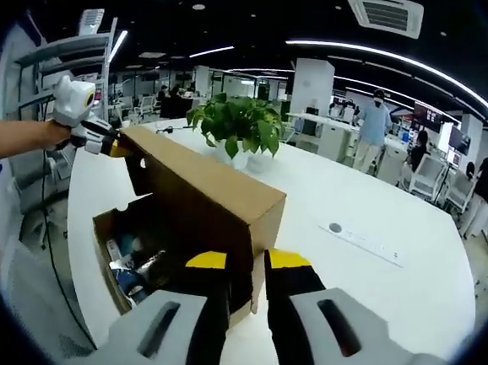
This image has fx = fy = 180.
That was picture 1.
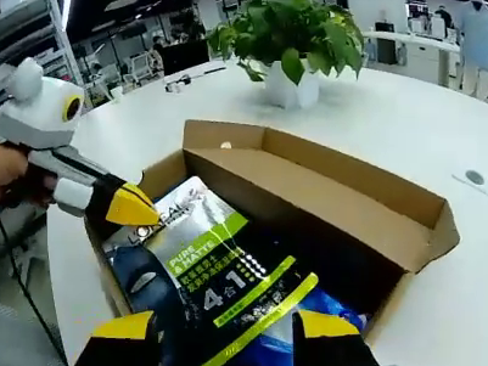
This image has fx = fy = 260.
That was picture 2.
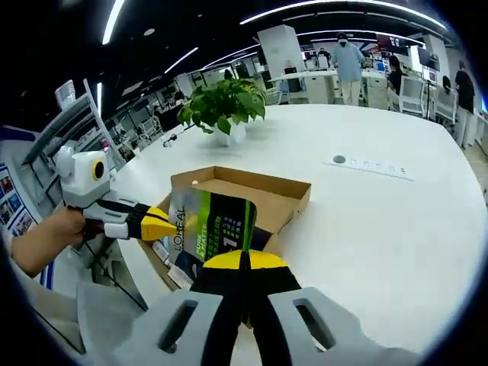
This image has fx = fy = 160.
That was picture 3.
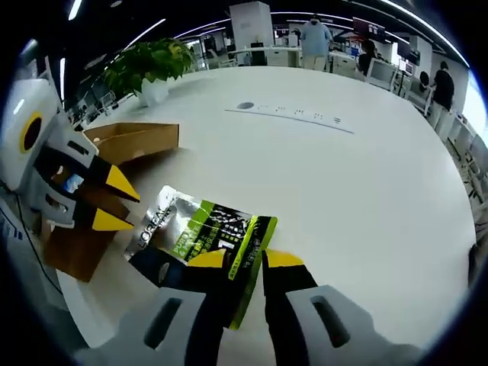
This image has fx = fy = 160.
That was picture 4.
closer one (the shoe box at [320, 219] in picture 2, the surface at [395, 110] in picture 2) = shoe box at [320, 219] in picture 2
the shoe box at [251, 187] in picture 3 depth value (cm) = 41
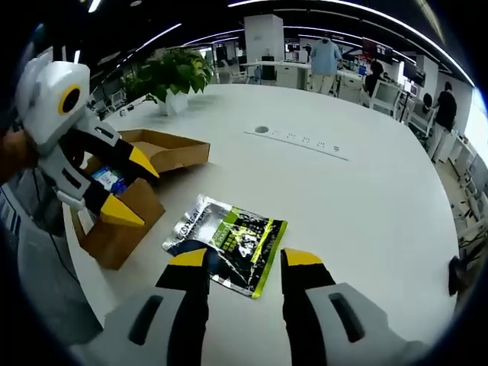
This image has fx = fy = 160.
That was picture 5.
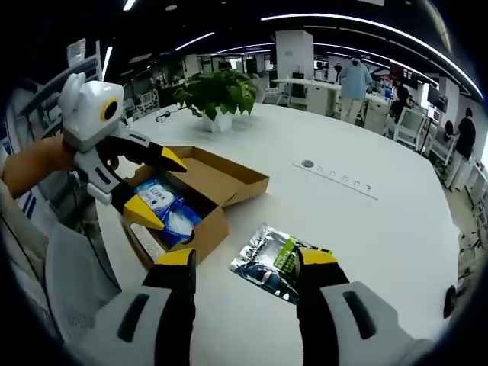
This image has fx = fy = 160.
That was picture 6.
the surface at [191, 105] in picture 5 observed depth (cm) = 69
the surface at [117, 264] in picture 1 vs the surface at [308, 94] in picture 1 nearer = surface at [117, 264] in picture 1
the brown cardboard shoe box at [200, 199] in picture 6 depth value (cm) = 30
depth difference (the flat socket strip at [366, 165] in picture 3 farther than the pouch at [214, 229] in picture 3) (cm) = 21
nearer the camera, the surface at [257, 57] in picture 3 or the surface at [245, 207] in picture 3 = surface at [245, 207] in picture 3
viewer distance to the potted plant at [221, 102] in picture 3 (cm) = 55
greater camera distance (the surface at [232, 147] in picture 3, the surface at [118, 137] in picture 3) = surface at [118, 137] in picture 3
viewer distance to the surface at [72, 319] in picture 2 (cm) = 23
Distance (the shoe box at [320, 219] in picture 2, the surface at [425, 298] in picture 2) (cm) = 15
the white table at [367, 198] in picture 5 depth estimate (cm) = 25
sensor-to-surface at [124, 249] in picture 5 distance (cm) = 19
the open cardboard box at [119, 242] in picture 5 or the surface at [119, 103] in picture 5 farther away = surface at [119, 103] in picture 5
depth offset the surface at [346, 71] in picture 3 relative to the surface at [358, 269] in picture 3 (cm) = 143
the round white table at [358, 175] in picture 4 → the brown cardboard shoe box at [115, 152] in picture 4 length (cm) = 32
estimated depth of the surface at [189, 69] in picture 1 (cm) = 539
